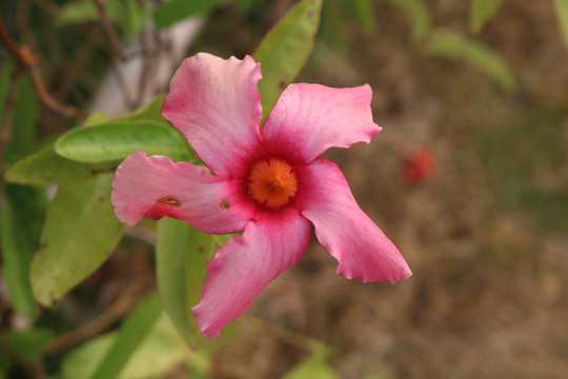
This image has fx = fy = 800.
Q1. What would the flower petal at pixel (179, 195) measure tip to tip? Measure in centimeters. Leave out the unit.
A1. 3.3

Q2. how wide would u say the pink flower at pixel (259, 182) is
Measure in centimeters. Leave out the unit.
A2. 6.8

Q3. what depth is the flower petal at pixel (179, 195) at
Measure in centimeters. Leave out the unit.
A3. 18.2

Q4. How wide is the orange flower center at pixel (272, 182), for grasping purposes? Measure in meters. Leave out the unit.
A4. 0.012

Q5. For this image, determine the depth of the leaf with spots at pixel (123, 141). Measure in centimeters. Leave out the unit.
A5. 20.3

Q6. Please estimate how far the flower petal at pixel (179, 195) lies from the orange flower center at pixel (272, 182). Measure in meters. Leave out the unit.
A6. 0.026

